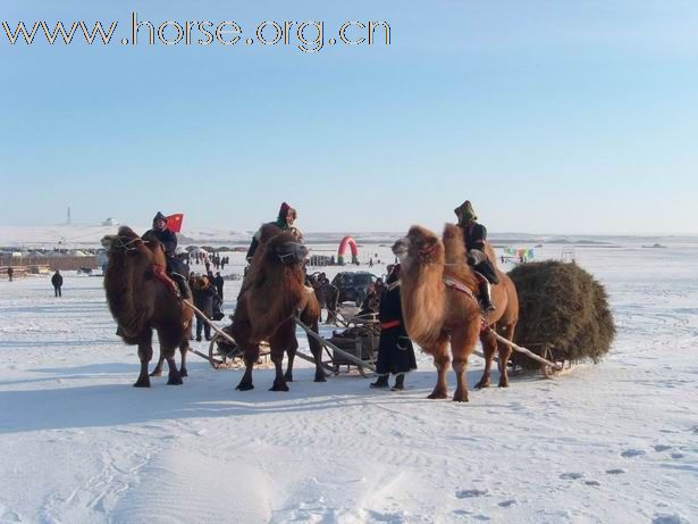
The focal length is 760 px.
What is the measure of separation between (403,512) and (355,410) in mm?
3468

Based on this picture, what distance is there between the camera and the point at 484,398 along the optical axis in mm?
9328

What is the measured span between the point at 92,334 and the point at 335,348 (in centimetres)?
1149

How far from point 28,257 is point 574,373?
7609cm

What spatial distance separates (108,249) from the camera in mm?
10086

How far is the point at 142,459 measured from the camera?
6.35m

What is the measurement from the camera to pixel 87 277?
5622 centimetres

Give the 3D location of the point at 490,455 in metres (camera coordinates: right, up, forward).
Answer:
(1.20, -1.63, 6.43)

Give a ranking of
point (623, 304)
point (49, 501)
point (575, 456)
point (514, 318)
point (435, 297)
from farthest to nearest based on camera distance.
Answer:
point (623, 304)
point (514, 318)
point (435, 297)
point (575, 456)
point (49, 501)

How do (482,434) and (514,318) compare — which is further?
(514,318)

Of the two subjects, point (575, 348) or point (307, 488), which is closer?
point (307, 488)

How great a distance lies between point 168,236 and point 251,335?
246 centimetres

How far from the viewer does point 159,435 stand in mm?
7211

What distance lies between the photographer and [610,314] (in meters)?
11.6

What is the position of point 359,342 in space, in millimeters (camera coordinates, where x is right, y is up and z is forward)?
(151, -1192, 11273)

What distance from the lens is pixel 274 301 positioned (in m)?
9.61

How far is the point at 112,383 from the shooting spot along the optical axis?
35.0 ft

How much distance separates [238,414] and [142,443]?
1.50 m

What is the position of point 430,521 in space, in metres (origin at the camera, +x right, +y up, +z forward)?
(0.52, -1.64, 4.84)

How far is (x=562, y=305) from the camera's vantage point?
10.9 metres

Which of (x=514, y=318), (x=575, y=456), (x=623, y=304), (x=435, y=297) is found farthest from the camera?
(x=623, y=304)

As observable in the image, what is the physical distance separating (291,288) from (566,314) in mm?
4007
